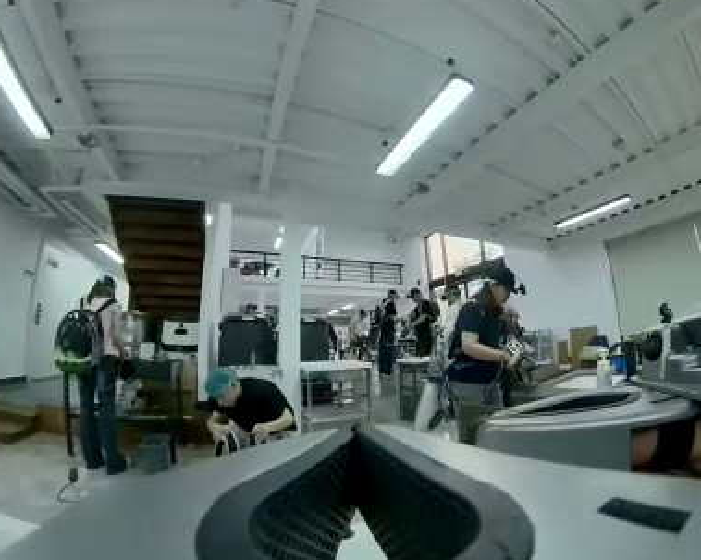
z offset the spot at pixel [537, 274] from the spot at pixel [352, 185] (metres)	2.0
the spot at pixel [150, 85] depth from viewpoint (metres)	1.7
the spot at pixel [368, 178] depth value (metres)	3.3
the spot at pixel [270, 169] or the spot at pixel [367, 257] nearer camera	spot at pixel [270, 169]
